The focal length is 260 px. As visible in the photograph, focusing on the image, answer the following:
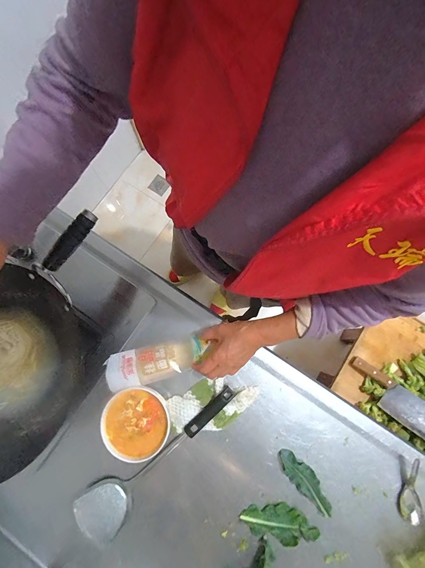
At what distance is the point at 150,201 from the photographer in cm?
148.5

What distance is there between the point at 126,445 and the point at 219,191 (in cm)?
47.3

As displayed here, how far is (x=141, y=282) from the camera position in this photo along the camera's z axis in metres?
0.605

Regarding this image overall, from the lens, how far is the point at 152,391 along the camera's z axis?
50.6cm

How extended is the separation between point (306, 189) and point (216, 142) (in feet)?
0.285

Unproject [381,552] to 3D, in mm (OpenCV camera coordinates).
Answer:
(311, 493, 484)

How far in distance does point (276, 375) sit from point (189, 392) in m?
0.183

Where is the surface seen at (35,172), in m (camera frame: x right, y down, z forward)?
(-0.217, -0.137, 0.323)

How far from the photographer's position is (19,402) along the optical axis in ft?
1.526

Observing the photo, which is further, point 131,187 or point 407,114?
point 131,187

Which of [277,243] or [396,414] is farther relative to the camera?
[396,414]

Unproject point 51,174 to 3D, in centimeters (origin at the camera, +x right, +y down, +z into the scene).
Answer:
(-20.5, -14.0, 33.6)

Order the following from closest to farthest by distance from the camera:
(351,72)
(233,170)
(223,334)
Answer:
(351,72) < (233,170) < (223,334)

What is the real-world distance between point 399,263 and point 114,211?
4.864 feet

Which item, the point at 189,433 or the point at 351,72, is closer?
the point at 351,72

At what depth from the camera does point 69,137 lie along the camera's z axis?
0.330m

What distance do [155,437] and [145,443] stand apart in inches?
0.80

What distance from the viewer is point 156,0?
0.572 ft

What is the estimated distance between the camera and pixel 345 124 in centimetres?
17.2

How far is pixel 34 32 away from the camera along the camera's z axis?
0.894 m

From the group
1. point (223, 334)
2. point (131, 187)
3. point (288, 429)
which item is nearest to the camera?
point (223, 334)

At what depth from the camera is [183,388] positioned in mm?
550

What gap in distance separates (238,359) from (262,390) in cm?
11.8
